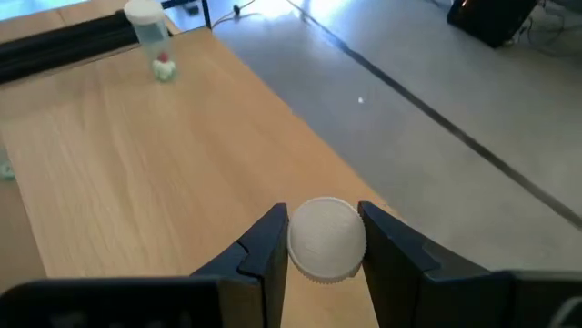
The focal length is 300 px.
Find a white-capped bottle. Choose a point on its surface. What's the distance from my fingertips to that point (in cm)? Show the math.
Where the fingertips would meet: at (325, 215), depth ≈ 10.9 cm
White-capped bottle: at (325, 239), depth ≈ 8.9 cm
Forward = object depth - fingertip depth = 8.9 - 10.9 = -2.0 cm
Right of the fingertips ≈ -0.2 cm
Down from the fingertips ≈ 0.4 cm
Total distance = √(forward² + right² + down²) = √((-2.0)² + (-0.2)² + 0.4²) = 2.0 cm
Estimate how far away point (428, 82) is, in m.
1.853
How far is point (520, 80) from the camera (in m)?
1.946
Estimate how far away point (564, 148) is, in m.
1.615
